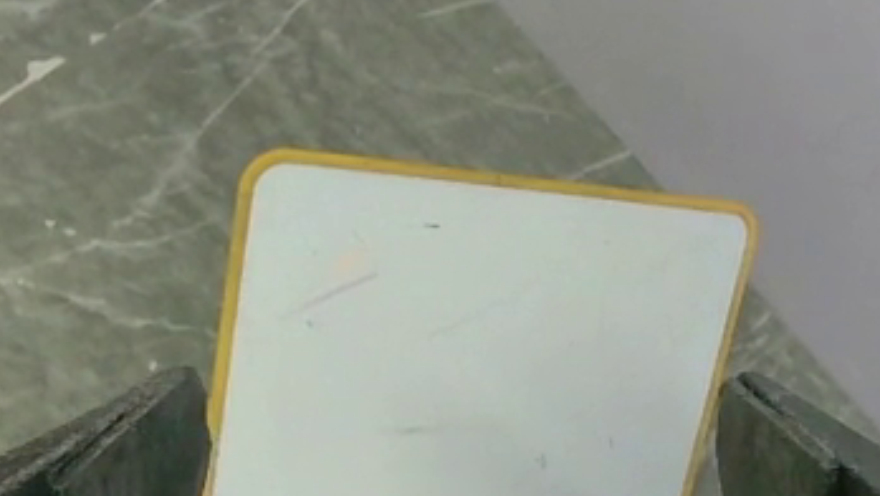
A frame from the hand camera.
Lining my fingers up with the board at x=471, y=363 takes a sideways move of 1.2 centimetres to the left.
Only counting the approach direction, the board at x=471, y=363 is forward of the fingertip plane by 20.8 centimetres.
